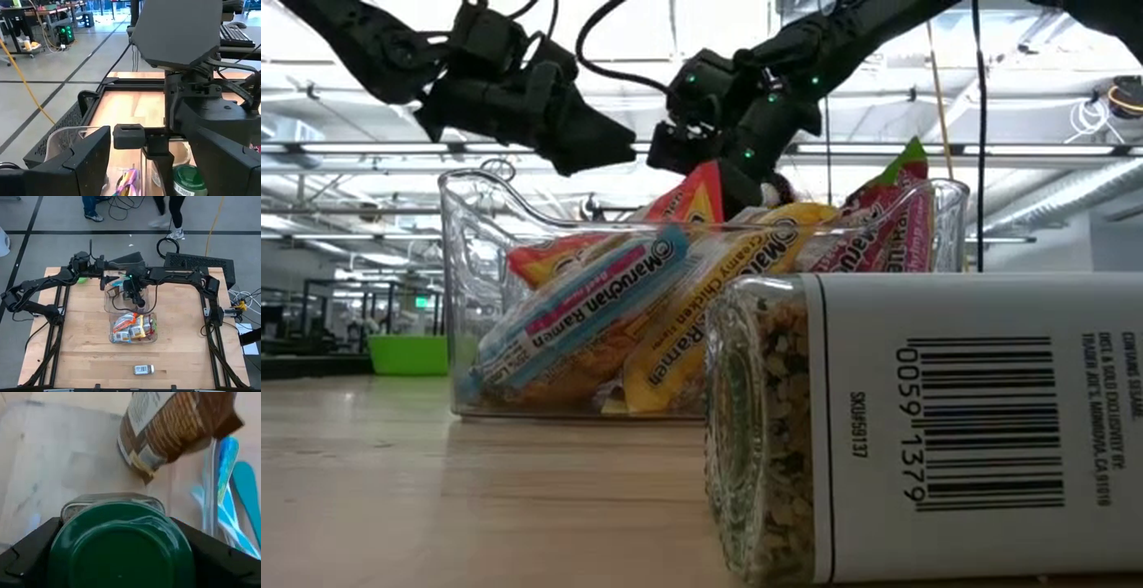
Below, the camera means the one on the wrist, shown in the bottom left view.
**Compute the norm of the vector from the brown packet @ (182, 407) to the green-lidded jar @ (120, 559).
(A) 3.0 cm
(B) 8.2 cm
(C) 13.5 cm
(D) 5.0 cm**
B

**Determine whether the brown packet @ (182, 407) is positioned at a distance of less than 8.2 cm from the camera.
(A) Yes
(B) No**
B

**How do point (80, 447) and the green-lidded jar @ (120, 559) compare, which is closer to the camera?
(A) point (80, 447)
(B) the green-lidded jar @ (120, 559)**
B

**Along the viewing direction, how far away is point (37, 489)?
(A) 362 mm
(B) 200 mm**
B

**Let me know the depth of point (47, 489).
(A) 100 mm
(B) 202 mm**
B

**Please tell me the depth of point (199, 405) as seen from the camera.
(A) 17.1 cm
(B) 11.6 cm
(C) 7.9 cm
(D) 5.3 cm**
B

